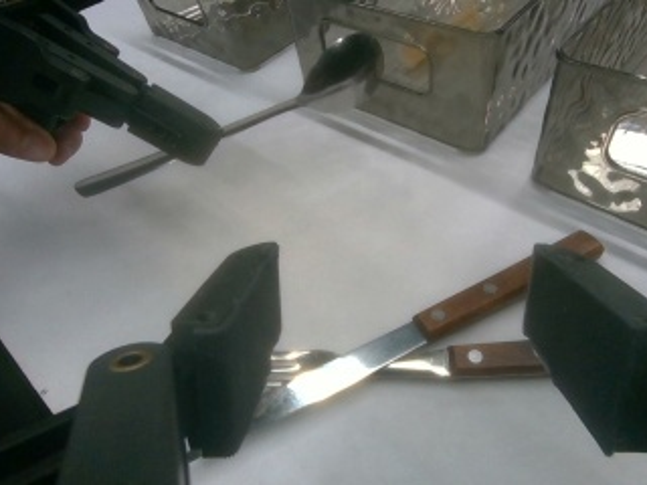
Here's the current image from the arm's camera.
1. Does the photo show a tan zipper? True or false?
false
2. Please tell me the depth of the knife at column 411, row 344 as seen from the camera. I need it in inches. If it isn't there, say n/a.
Roughly 7.3 inches from the viewpoint.
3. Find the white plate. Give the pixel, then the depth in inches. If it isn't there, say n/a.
n/a
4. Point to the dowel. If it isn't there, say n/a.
n/a
